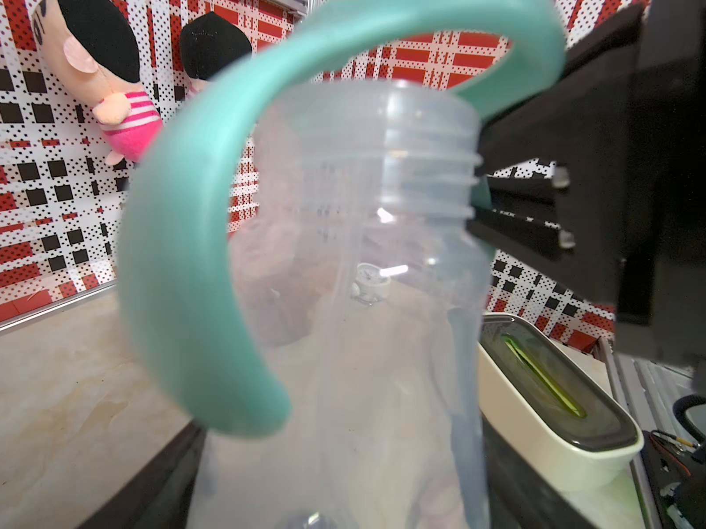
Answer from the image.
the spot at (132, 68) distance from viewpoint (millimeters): 341
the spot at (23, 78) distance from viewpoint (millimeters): 335
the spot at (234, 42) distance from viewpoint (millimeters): 436
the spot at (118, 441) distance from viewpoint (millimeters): 280
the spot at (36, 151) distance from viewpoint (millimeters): 369
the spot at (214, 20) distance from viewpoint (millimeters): 427
